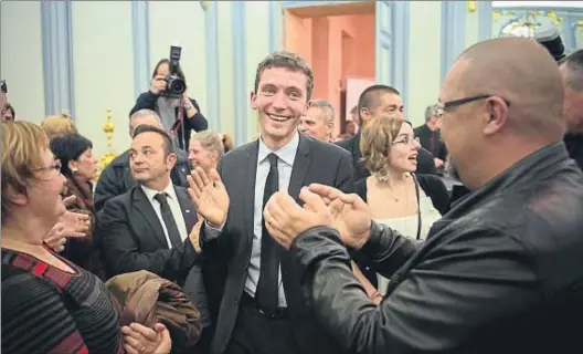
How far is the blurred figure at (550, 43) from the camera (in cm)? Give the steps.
Edges: (538, 28), (565, 56)
Physical span ~ 14.1 cm
Span in pixels = sqrt((565 - 538)**2 + (56 - 28)**2) = 39 px
Focal length ~ 610 px
Distance from the camera = focal length * physical span / span in pixels = 610 * 14.1 / 39 = 220.5 cm
